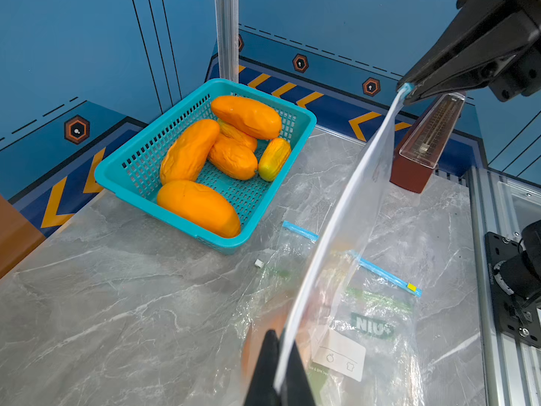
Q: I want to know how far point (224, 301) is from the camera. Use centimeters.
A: around 40.2 centimetres
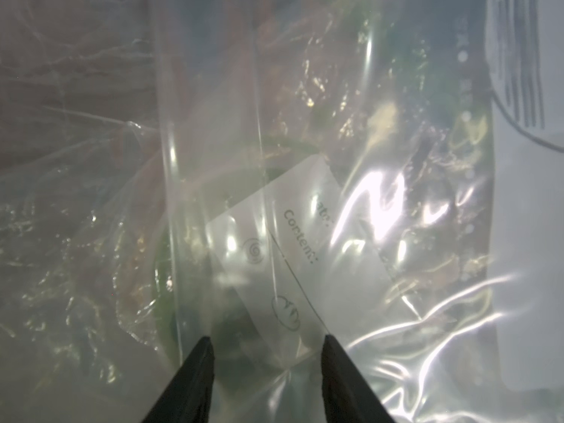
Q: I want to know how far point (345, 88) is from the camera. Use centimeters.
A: around 11.2 centimetres
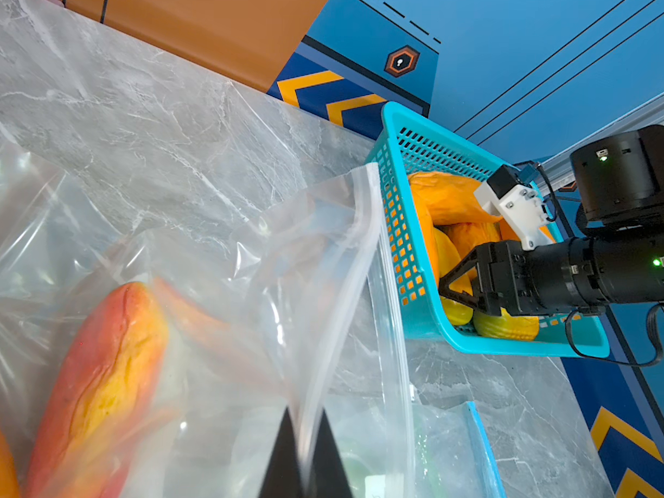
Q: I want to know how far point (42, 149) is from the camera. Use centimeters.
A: around 26.3 centimetres
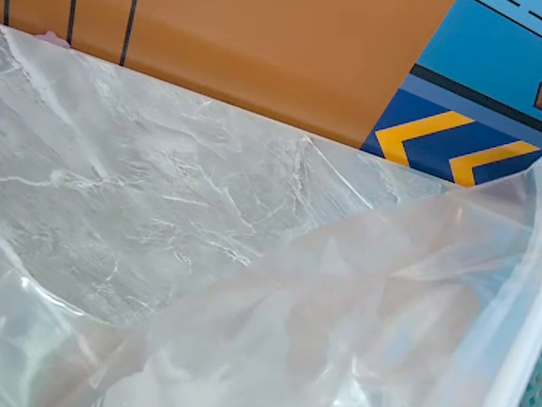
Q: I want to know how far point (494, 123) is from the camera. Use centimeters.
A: around 50.5 centimetres
